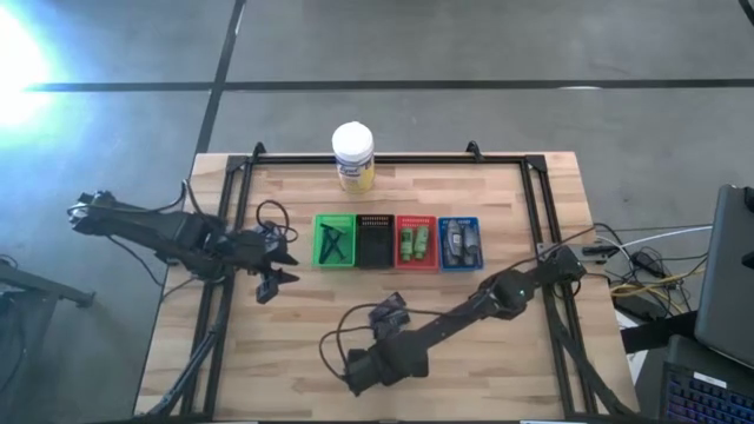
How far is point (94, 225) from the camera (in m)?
0.733
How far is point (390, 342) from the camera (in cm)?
70.2
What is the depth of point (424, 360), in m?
0.862
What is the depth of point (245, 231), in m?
0.687
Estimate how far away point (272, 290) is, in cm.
74.2
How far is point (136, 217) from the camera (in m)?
0.702
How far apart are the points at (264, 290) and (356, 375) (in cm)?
24.3
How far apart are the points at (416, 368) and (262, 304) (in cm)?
37.5
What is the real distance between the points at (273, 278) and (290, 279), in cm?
7.5
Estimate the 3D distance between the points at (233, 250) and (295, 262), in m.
0.220
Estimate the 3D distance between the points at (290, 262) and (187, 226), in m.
0.249
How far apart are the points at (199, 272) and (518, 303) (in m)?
0.719
